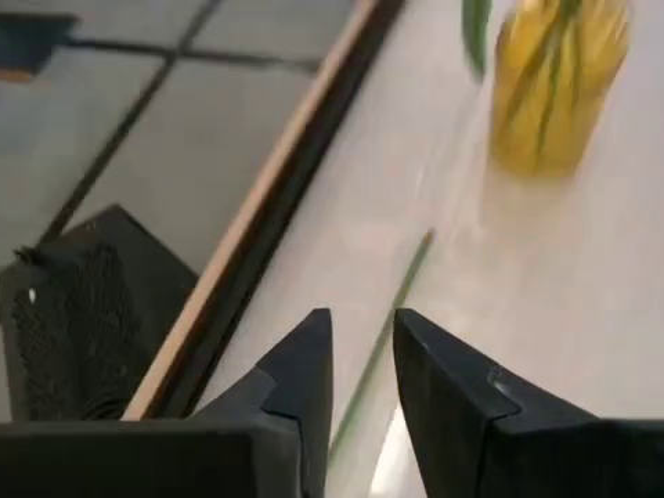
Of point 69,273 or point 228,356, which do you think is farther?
point 69,273

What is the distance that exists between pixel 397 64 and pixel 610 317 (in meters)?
0.264

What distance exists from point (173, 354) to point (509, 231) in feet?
0.802

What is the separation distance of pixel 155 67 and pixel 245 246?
5.969 feet

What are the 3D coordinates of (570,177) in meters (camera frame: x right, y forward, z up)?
(0.162, 0.307, 0.048)

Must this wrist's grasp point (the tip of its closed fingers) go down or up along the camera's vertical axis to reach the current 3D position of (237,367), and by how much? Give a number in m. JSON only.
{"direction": "down", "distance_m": 0.059}

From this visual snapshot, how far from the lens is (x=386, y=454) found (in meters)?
0.254

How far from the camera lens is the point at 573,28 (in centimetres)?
22.8

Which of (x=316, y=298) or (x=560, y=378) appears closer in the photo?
(x=560, y=378)

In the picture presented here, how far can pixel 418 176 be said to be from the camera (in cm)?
33.5

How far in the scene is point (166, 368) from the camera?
308mm

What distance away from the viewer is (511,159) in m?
0.303

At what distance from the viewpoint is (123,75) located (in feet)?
6.174

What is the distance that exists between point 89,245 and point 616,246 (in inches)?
31.94

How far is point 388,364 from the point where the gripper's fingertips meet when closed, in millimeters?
177

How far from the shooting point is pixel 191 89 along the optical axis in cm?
176.9

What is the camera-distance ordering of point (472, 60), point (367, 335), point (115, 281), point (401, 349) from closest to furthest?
point (401, 349) < point (472, 60) < point (367, 335) < point (115, 281)

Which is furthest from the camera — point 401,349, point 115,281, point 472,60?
point 115,281

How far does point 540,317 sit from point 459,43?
250mm

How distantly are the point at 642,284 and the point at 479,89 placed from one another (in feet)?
0.620

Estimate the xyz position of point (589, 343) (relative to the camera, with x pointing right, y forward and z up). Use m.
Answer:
(0.147, 0.257, -0.054)

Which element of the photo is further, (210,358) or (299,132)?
(299,132)

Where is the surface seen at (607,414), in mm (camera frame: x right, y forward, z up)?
(146, 238, -88)

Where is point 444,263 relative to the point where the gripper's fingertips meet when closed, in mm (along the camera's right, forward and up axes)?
(67, 189, 10)

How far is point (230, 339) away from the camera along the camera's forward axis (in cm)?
30.9

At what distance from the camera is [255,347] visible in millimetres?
302

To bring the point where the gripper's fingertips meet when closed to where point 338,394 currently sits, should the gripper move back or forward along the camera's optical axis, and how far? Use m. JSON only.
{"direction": "forward", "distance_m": 0.165}
